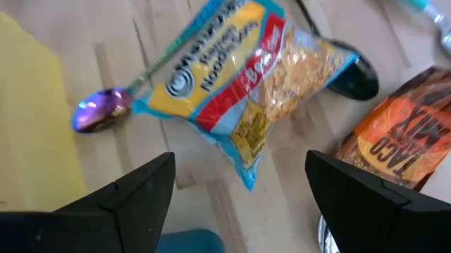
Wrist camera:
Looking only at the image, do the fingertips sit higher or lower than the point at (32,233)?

In the image, the fingertips appear higher than the point at (32,233).

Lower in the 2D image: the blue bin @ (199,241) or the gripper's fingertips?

In the 2D image, the blue bin @ (199,241) appears lower than the gripper's fingertips.

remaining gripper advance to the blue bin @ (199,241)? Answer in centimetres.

The forward offset of the blue bin @ (199,241) from the gripper's fingertips along the gripper's pointing direction is 4.4 cm.

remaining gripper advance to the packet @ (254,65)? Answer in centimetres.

The forward offset of the packet @ (254,65) from the gripper's fingertips along the gripper's pointing direction is 6.4 cm.

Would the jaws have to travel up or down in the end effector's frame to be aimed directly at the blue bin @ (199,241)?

In gripper coordinates, pointing straight at the blue bin @ (199,241) requires the gripper to move down.

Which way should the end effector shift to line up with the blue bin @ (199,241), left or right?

Aligning the TCP with the blue bin @ (199,241) requires a shift to the left.

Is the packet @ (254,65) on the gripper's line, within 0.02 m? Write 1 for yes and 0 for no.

0

